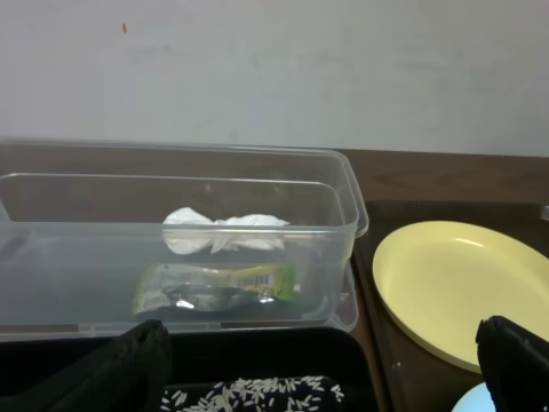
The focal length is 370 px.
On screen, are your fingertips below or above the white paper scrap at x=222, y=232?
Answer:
Below
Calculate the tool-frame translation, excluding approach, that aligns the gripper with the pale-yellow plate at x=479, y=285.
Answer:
14.9 centimeters to the right and 14.9 centimeters down
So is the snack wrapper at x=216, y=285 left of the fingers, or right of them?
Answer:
Left
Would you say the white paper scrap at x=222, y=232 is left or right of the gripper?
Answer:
Left
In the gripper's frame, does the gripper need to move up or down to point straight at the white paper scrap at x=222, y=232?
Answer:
Down
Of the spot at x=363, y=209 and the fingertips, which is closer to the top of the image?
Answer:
The spot at x=363, y=209
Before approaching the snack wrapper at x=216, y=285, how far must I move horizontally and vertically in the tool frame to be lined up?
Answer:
8.0 centimeters to the left and 10.6 centimeters down
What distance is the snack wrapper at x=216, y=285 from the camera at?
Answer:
28.3 centimeters
